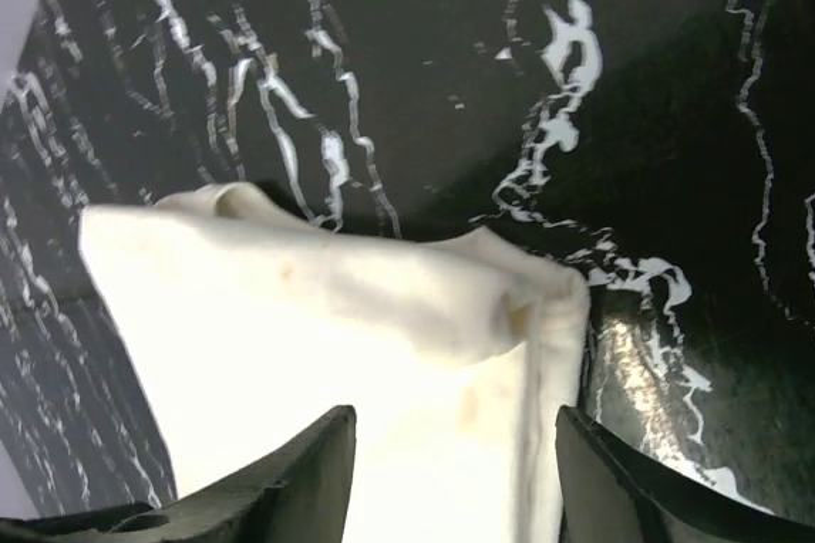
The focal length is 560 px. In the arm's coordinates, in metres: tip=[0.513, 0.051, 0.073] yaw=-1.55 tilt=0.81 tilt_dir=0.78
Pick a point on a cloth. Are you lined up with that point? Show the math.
Cloth: at (258, 319)
Spot straight below the gripper: (522, 378)
Error right in the picture ≈ -0.120 m
Error up in the picture ≈ 0.003 m
Picture right, in the arm's axes = (cos(yaw), sin(yaw)) = (cos(-1.55), sin(-1.55)) = (0.021, -1.000)
Picture up, in the arm's axes = (-sin(yaw), cos(yaw)) = (1.000, 0.021)
Move = error right * picture right + error up * picture up = -0.120 * (0.021, -1.000) + 0.003 * (1.000, 0.021) = (0.000, 0.120) m
Target = tip + move = (0.513, 0.051) + (0.000, 0.120) = (0.513, 0.171) m
Distance to move = sqrt(0.000^2 + 0.120^2) = 0.120 m
Lined up (within 0.02 m)? 0.120 >= 0.02, so no
